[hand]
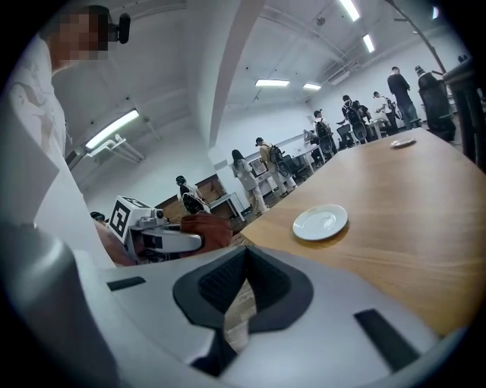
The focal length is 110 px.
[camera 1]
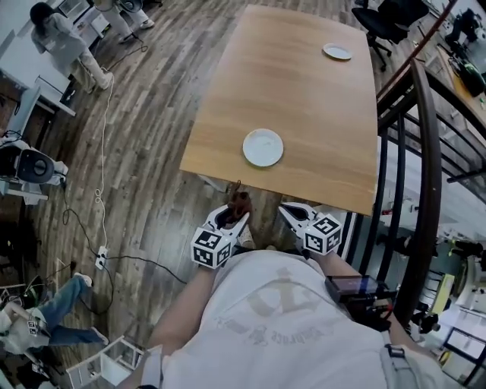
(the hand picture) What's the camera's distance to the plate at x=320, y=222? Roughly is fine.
0.3 m.
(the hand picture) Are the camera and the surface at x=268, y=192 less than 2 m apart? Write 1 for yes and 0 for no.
0
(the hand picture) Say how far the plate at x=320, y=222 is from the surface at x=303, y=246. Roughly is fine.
0.1 m.
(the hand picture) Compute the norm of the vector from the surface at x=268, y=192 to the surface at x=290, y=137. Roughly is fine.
2.2 m.
